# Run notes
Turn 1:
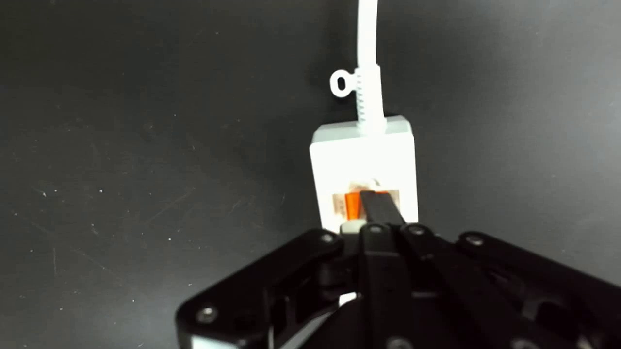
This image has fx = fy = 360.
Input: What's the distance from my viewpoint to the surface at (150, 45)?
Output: I'd estimate 20.3 cm.
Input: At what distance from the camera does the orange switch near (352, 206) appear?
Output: About 17.9 cm from the camera.
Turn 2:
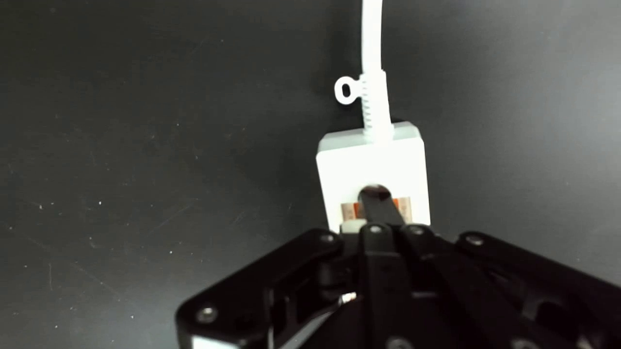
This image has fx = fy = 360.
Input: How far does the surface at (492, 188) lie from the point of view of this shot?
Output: That's 20.3 cm.
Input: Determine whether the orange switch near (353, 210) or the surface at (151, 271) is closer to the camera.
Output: The orange switch near (353, 210), it seems.
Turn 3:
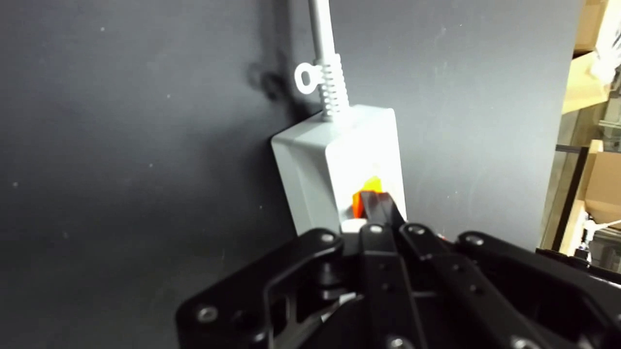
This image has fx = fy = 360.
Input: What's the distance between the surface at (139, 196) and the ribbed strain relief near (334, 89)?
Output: roughly 9.4 cm
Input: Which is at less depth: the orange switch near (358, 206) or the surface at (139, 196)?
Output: The surface at (139, 196) is the nearer one.
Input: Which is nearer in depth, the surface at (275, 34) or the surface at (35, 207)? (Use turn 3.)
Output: The surface at (35, 207) is closer.
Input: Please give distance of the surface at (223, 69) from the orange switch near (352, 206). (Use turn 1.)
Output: About 10.7 cm.
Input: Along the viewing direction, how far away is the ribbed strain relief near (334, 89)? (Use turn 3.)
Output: The depth is 16.4 cm.
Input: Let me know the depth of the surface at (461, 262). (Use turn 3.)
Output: About 10.1 cm from the camera.
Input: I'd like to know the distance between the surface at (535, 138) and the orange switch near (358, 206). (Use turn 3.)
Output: I'd say 43.2 cm.
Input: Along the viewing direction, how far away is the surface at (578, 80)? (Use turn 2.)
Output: It's 17.8 cm away.
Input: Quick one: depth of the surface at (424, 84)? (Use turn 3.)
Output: Approximately 26.2 cm.
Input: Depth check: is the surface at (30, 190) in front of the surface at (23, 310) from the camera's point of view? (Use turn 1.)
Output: yes
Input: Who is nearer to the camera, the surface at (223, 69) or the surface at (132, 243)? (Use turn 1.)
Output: The surface at (223, 69) is in front.
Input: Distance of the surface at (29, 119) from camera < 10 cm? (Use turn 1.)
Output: no
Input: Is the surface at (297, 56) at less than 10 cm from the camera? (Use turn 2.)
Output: no
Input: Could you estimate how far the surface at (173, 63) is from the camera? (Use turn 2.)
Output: I'd estimate 19.9 cm.
